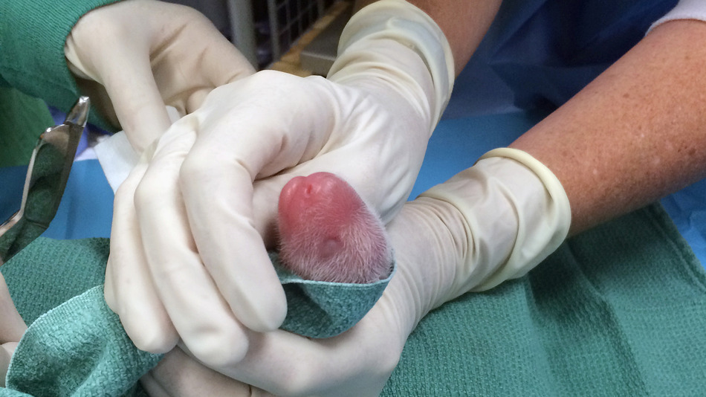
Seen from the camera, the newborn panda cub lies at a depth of 174 mm.
